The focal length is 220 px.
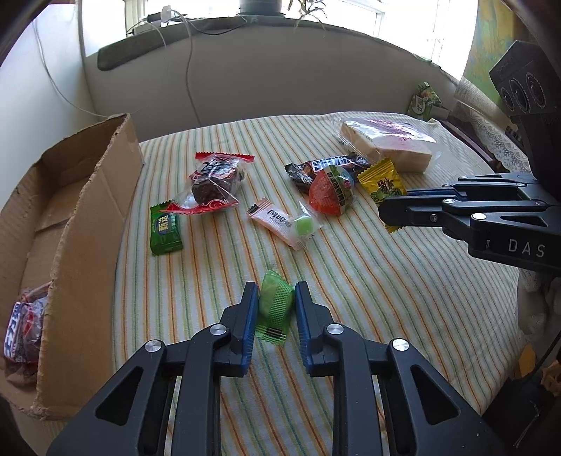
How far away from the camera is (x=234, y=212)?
16.3cm

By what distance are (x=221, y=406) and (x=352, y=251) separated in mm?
130

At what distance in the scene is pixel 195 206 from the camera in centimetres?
14.6

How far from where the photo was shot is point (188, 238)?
14.6 centimetres

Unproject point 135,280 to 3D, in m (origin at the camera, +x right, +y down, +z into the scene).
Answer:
(-0.096, 0.032, 0.122)

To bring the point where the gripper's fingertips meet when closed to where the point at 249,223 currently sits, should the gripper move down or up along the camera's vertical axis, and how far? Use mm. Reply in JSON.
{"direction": "up", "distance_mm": 42}

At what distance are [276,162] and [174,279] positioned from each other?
0.143 m

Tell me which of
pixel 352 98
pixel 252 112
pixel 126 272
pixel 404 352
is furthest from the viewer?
pixel 352 98

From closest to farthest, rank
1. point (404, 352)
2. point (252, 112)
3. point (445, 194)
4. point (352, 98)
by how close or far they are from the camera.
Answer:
point (404, 352) → point (445, 194) → point (252, 112) → point (352, 98)

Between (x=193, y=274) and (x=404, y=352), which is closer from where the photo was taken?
(x=404, y=352)

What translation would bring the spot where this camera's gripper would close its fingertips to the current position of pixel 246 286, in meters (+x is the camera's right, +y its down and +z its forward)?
(-0.016, -0.006, -0.017)

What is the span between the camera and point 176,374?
60 millimetres

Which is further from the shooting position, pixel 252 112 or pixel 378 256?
pixel 252 112

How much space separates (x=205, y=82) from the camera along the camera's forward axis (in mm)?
446

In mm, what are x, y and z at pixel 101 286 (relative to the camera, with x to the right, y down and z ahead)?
(-106, 32, 96)

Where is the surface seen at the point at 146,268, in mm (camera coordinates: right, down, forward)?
(-90, 24, 129)

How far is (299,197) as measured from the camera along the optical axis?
17.7cm

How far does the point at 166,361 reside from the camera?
0.200ft

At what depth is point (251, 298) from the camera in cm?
10.3

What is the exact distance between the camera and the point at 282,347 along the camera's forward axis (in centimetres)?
10.3

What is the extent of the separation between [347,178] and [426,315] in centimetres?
12.4

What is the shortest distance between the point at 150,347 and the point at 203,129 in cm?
26.2

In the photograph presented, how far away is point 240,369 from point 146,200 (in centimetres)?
16.5

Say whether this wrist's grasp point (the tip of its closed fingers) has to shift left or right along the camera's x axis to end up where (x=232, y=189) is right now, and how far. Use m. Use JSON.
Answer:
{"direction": "left", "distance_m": 0.032}

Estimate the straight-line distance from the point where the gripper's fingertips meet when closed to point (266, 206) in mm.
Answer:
66

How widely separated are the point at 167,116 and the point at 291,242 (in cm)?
56.5
